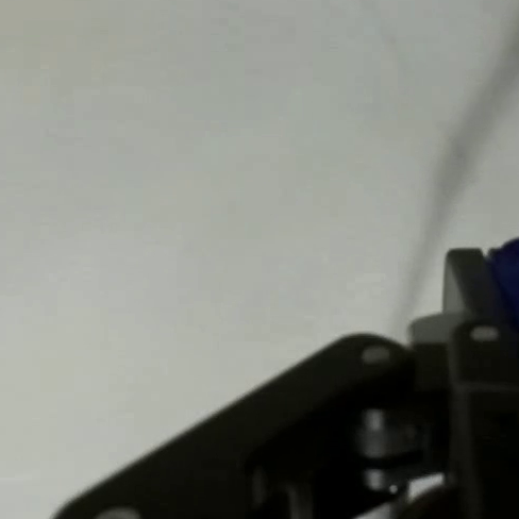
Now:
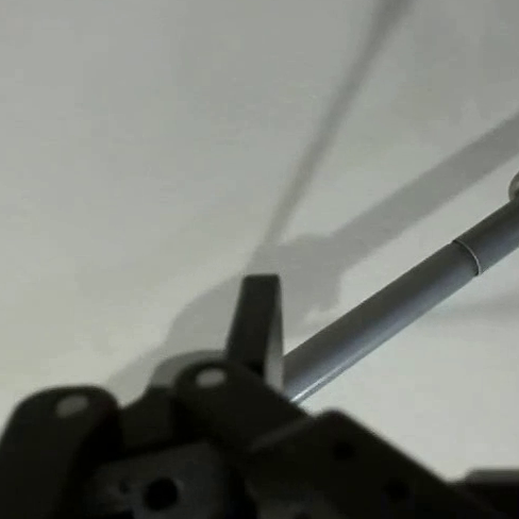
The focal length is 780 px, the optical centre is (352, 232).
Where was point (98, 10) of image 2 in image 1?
[114, 238]
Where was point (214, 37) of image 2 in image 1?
[254, 245]
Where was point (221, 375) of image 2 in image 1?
on the gripper
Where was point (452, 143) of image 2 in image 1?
out of view
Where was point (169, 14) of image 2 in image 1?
[199, 228]
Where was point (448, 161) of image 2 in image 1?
out of view
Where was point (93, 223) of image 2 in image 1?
hidden
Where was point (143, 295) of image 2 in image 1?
out of view
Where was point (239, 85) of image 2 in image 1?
[290, 296]
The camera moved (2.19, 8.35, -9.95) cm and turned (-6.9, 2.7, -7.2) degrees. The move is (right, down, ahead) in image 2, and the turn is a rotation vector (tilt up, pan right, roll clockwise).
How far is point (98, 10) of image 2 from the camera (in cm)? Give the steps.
In image 1: (114, 238)
Lens distortion: small
With the camera's turn undone = (114, 238) rotated by (6.9, -2.7, 7.2) degrees = (78, 110)
Disparity in y = 110 - 10 = 100 px
Pixels from centre = 110 - 232 = -122 px
Depth = (focal length * move down - pixels from centre * move ahead) / disparity = (780 * 8.35 - (-122) * (-9.95)) / 100 = (6513 - 1213.9) / 100 = 5299.1 / 100 = 53.0 cm
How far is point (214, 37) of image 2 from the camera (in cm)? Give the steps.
In image 1: (254, 245)
Lens distortion: small
With the camera's turn undone = (254, 245) rotated by (6.9, -2.7, 7.2) degrees = (221, 136)
Disparity in y = 136 - 37 = 99 px
Pixels from centre = 136 - 232 = -96 px
Depth = (focal length * move down - pixels from centre * move ahead) / disparity = (780 * 8.35 - (-96) * (-9.95)) / 99 = (6513 - 955.2) / 99 = 5557.8 / 99 = 56.1 cm
